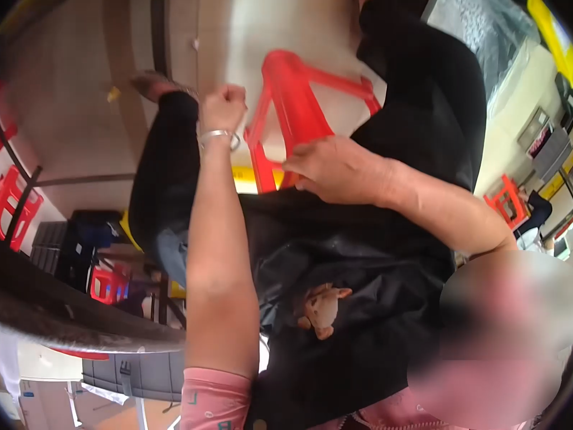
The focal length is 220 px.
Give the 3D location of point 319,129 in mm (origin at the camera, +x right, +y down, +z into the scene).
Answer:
(66, -167, 407)

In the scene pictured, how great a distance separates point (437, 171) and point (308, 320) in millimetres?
221

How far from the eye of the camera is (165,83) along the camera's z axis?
1.327 feet

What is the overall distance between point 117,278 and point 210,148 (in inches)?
97.10

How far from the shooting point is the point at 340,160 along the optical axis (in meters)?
0.217

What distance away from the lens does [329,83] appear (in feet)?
1.730

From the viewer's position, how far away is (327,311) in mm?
211

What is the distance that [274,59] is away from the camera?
51.9 cm

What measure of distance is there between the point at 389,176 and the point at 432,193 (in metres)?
0.051

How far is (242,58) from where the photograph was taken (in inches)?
22.27

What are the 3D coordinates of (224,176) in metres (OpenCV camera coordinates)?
(-0.082, -0.050, 0.279)

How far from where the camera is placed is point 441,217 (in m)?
0.192

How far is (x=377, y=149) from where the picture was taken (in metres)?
0.234

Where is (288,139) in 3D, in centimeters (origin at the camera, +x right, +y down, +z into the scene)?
(0.4, -15.4, 43.3)

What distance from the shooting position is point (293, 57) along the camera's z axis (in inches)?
19.67
